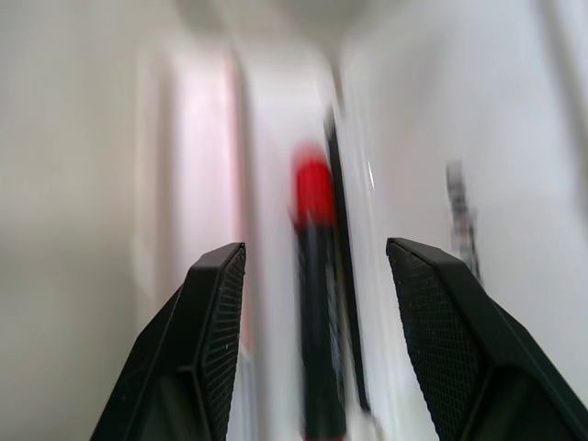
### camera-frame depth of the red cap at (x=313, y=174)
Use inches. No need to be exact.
6 inches

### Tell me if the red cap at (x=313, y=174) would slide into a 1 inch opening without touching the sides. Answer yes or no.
yes

